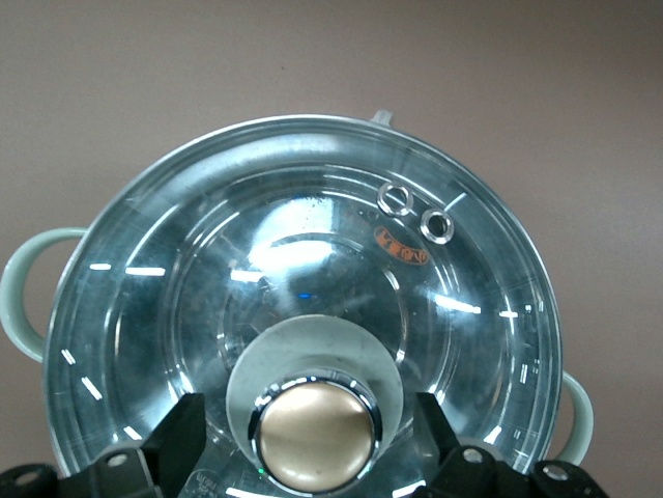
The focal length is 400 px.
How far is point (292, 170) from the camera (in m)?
0.191
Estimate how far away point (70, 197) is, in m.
0.309
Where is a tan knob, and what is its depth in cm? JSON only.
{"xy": [314, 437], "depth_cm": 13.7}
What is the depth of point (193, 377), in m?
0.215
